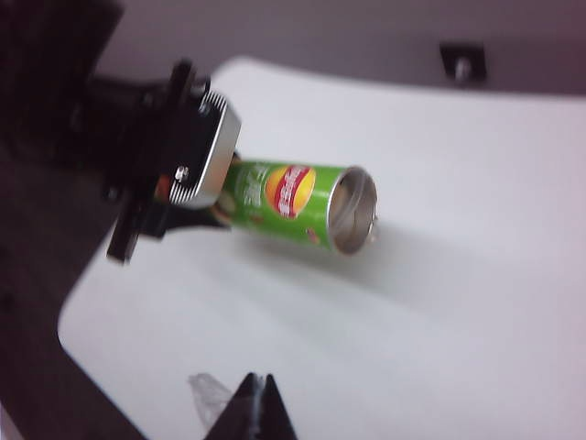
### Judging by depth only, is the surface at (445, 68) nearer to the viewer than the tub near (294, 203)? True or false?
false

